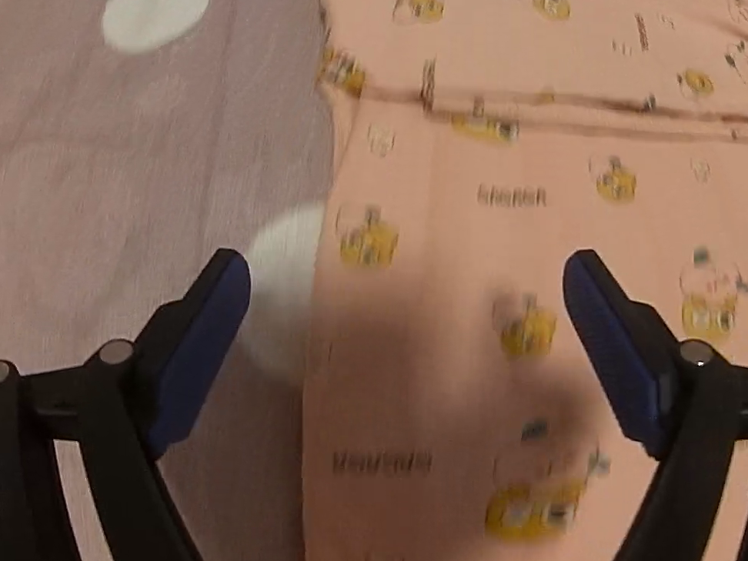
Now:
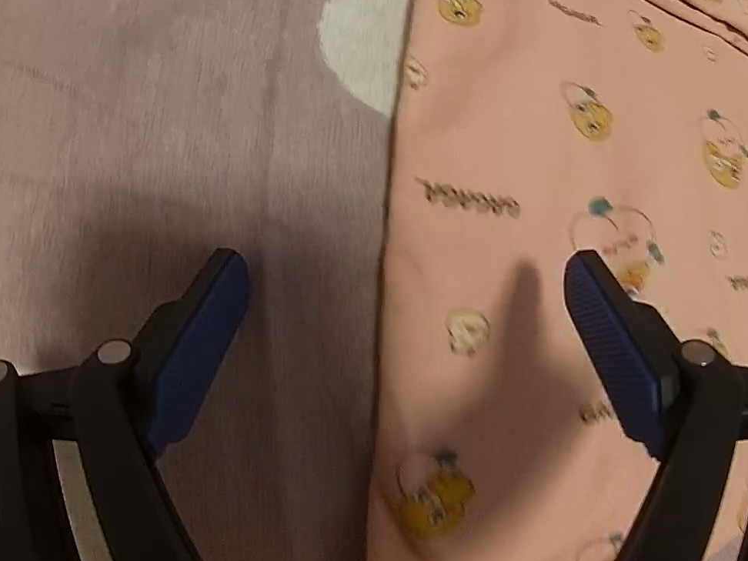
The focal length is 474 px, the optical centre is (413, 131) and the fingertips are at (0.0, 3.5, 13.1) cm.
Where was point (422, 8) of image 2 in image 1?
[326, 265]
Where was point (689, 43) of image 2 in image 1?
[672, 168]
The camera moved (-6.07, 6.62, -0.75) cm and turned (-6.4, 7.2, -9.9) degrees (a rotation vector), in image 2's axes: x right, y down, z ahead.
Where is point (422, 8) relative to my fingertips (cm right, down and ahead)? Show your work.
Same point in image 1: (326, 265)
Lens distortion: small
With the camera's turn undone = (326, 265) rotated by (6.4, -7.2, 9.9) degrees = (248, 191)
Shift in y = 191 - 8 = 183 px
Pixels from centre = 191 - 131 = 60 px
Depth = (focal length × move down - pixels from centre × move ahead) / shift = (474 × 6.62 - 60 × (-0.75)) / 183 = (3137.88 - (-45)) / 183 = 3182.88 / 183 = 17.4 cm
Right of the camera = (x - centre x) × depth / focal length = (422 - 413) × 17.4 / 474 = 0.3 cm
Down from the camera = (y - centre y) × depth / focal length = (8 - 131) × 17.4 / 474 = -4.5 cm
Offset = (right, down, depth) - fingertips = (0.3, -4.5, 17.4) - (0.0, 3.5, 13.1) = (0.3, -8.0, 4.3) cm
Between the fingers? no
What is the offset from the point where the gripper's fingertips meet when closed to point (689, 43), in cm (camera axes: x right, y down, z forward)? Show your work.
Same point in image 1: (672, 168)
Lens distortion: too large to triangulate
Depth ≈ 24.3 cm
Right of the camera ≈ 16.4 cm
Down from the camera ≈ -5.2 cm
Offset = (right, down, depth) - fingertips = (16.4, -5.2, 24.3) - (0.0, 3.5, 13.1) = (16.4, -8.7, 11.2) cm
Between the fingers? no
